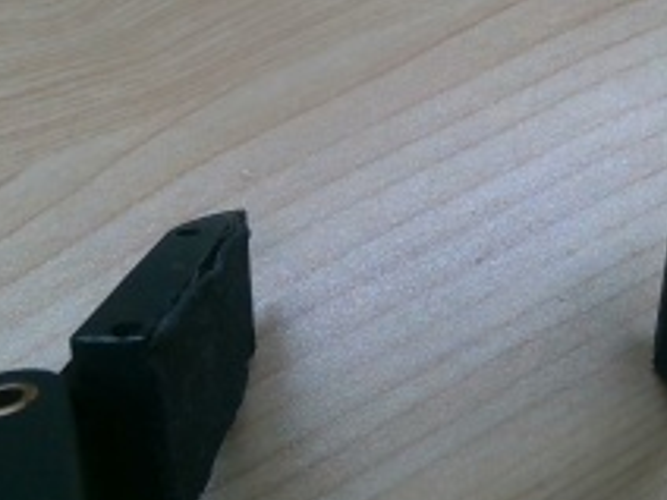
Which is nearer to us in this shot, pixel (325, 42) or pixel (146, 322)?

pixel (146, 322)

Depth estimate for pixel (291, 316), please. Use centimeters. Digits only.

11.0

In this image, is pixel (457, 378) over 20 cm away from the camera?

no

